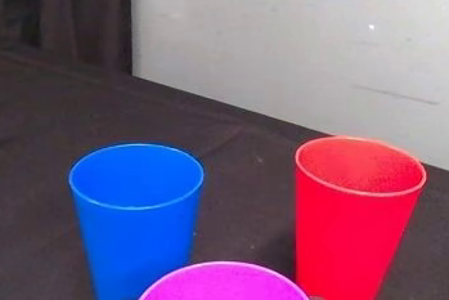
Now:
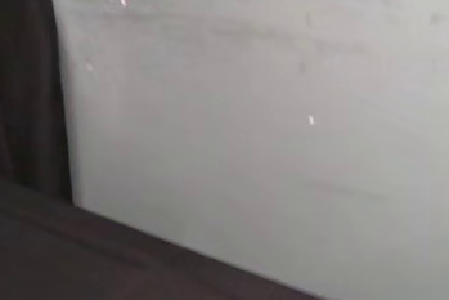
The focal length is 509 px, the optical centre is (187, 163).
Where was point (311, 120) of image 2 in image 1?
[372, 27]
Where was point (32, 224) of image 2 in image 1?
[129, 95]
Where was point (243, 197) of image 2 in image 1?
[298, 102]
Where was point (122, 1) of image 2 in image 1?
out of view
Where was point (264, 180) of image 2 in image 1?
[320, 86]
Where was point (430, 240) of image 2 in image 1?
out of view
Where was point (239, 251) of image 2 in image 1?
hidden
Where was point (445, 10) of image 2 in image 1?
out of view
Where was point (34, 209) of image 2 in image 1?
[127, 85]
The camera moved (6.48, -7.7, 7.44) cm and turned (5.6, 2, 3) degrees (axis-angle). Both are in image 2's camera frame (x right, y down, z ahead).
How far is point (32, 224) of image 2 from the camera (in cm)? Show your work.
Match in image 1: (129, 95)
Lens distortion: small
Without the rotation = (129, 95) rotated by (-5.6, -2, -3) degrees = (109, 148)
Shift in x = 109 − 32 = 77 px
Pixels from centre = 109 − 187 = -78 px
Depth = (focal length × move right − pixels from centre × move ahead) / shift = (509 × 6.48 − (-78) × 7.44) / 77 = (3298.32 − (-580.32)) / 77 = 3878.64 / 77 = 50.4 cm
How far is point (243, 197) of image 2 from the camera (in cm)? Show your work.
Match in image 1: (298, 102)
Lens distortion: small
Without the rotation = (298, 102) rotated by (-5.6, -2, -3) degrees = (277, 147)
Shift in y = 147 − 197 = -50 px
Pixels from centre = 147 − 163 = -16 px
Depth = (focal length × move down − pixels from centre × move ahead) / shift = (509 × (-7.7) − (-16) × 7.44) / (-50) = (-3919.3 − (-119.04)) / (-50) = -3800.26 / (-50) = 76.0 cm
